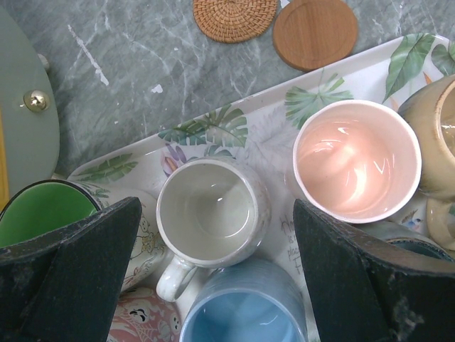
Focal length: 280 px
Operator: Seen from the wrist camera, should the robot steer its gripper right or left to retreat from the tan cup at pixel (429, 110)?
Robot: Left
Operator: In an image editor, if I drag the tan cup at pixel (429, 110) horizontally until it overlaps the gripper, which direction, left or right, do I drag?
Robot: Left
